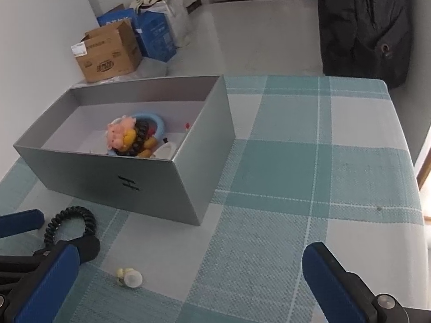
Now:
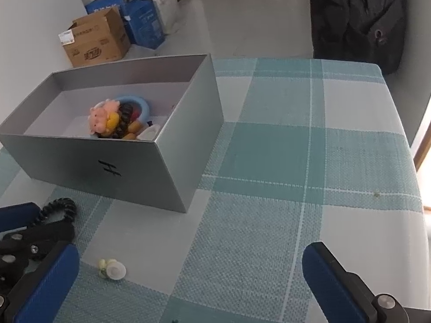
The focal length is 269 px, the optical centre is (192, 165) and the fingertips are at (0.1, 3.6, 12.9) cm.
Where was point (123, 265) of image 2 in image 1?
[140, 273]
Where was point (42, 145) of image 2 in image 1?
[61, 159]
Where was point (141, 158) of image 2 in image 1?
[159, 175]
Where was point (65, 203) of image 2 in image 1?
[81, 213]
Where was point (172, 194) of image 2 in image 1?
[187, 208]
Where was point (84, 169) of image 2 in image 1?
[103, 183]
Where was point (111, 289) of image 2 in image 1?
[128, 296]
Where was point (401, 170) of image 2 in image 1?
[403, 184]
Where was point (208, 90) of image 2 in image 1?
[221, 109]
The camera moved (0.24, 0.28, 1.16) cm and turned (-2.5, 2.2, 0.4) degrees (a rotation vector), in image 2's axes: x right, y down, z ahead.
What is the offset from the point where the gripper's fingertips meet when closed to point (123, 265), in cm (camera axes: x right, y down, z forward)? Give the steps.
In image 1: (140, 273)
Lens distortion: too large to triangulate
Estimated depth ≈ 15.0 cm
Right of the camera ≈ -4.1 cm
Down from the camera ≈ 6.0 cm
Offset = (right, down, depth) − fingertips = (-4.1, 6.0, 15.0) − (0.1, 3.6, 12.9) = (-4.2, 2.4, 2.1) cm
Between the fingers? no
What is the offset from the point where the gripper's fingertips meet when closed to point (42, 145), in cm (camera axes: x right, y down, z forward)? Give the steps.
In image 1: (61, 159)
Lens distortion: too large to triangulate
Estimated depth ≈ 17.1 cm
Right of the camera ≈ -10.7 cm
Down from the camera ≈ -1.4 cm
Offset = (right, down, depth) − fingertips = (-10.7, -1.4, 17.1) − (0.1, 3.6, 12.9) = (-10.8, -5.0, 4.2) cm
Between the fingers? no
